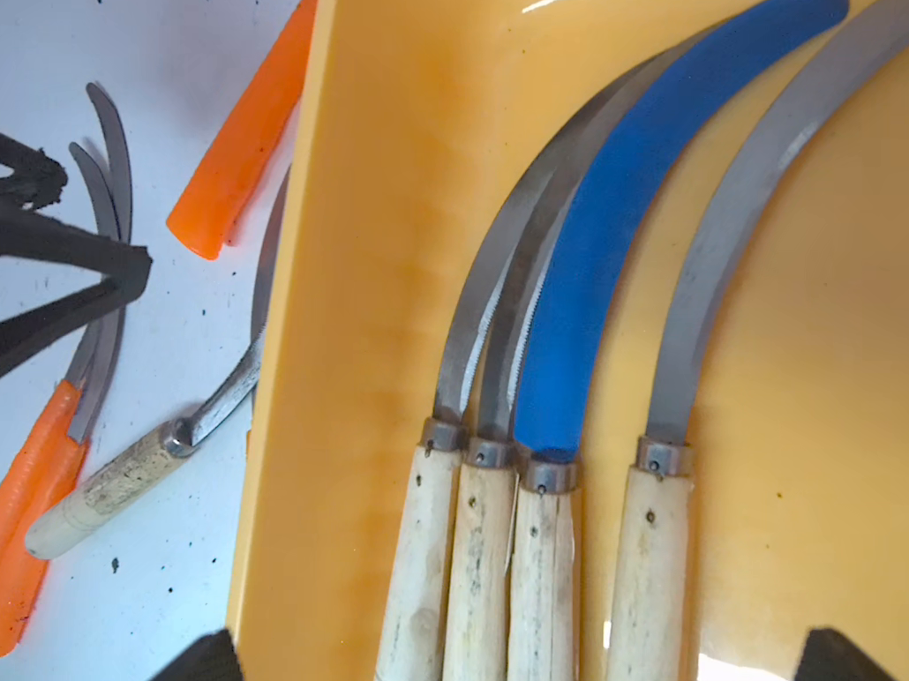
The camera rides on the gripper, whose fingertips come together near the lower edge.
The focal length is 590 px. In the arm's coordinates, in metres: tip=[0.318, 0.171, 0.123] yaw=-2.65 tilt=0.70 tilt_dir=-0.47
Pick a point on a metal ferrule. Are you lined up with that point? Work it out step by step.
Metal ferrule: pixel (666, 459)
Going straight down, the gripper lands at: (657, 544)
Offset right in the picture: about 0.002 m
Offset up in the picture: about 0.023 m
Picture right, in the arm's axes = (cos(yaw), sin(yaw)) = (cos(-2.65), sin(-2.65)) = (-0.882, -0.472)
Picture up, in the arm's axes = (-sin(yaw), cos(yaw)) = (0.472, -0.882)
Move = offset right * picture right + offset up * picture up = 0.002 * (-0.882, -0.472) + 0.023 * (0.472, -0.882) = (0.009, -0.021) m
New position = tip + move = (0.318, 0.171) + (0.009, -0.021) = (0.327, 0.150) m
Length of the move = sqrt(0.009^2 + (-0.021)^2) = 0.023 m
Lined up (within 0.02 m)? 0.023 >= 0.02, so no
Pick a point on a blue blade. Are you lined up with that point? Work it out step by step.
Blue blade: pixel (790, 18)
Going straight down, the gripper lands at: (657, 544)
Offset right in the picture: about 0.039 m
Offset up in the picture: about 0.147 m
Picture right, in the arm's axes = (cos(yaw), sin(yaw)) = (cos(-2.65), sin(-2.65)) = (-0.882, -0.472)
Picture up, in the arm's axes = (-sin(yaw), cos(yaw)) = (0.472, -0.882)
Move = offset right * picture right + offset up * picture up = 0.039 * (-0.882, -0.472) + 0.147 * (0.472, -0.882) = (0.035, -0.148) m
New position = tip + move = (0.318, 0.171) + (0.035, -0.148) = (0.353, 0.023) m
Length of the move = sqrt(0.035^2 + (-0.148)^2) = 0.152 m
Lined up (within 0.02 m)? 0.152 >= 0.02, so no
